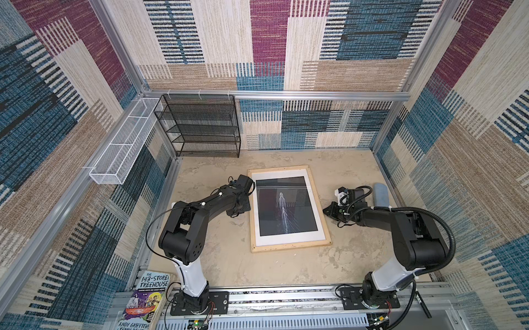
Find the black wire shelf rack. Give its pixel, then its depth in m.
(197, 125), 1.128 m
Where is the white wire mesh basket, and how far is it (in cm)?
(115, 166), 71.5 cm
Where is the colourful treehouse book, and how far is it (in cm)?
(151, 289), 75.9 cm
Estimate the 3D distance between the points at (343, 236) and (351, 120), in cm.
61.4
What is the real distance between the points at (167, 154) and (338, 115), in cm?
98.0
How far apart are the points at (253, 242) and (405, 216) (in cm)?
56.8
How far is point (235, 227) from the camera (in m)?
0.939
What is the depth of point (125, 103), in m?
0.857
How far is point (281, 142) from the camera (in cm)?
123.9
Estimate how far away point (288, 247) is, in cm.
86.1
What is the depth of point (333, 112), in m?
1.094
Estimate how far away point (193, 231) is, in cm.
49.5
